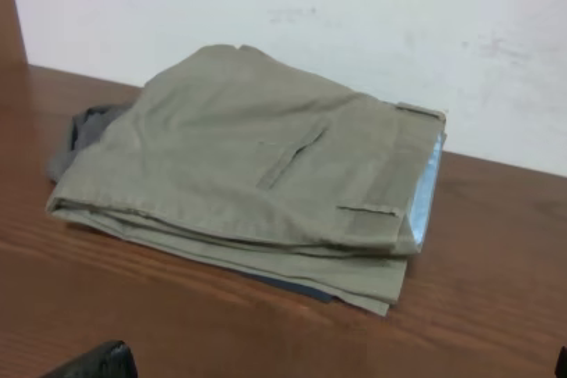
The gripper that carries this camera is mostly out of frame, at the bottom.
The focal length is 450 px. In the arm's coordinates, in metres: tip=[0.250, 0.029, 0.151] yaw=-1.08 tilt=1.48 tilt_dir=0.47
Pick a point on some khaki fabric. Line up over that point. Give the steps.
Khaki fabric: at (253, 168)
Where the gripper would land: below the picture
Gap right in the picture ≈ -0.058 m
Gap up in the picture ≈ 0.265 m
Picture right, in the arm's axes = (cos(yaw), sin(yaw)) = (cos(-1.08), sin(-1.08)) = (0.471, -0.882)
Picture up, in the arm's axes = (-sin(yaw), cos(yaw)) = (0.882, 0.471)
Move = gap right × picture right + gap up × picture up = -0.058 × (0.471, -0.882) + 0.265 × (0.882, 0.471) = (0.206, 0.176) m
New position = tip + move = (0.250, 0.029) + (0.206, 0.176) = (0.456, 0.205) m
Length of the move = √(0.206² + 0.176²) = 0.271 m
Lined up already (within 0.02 m)? 0.271 ≥ 0.02, so no
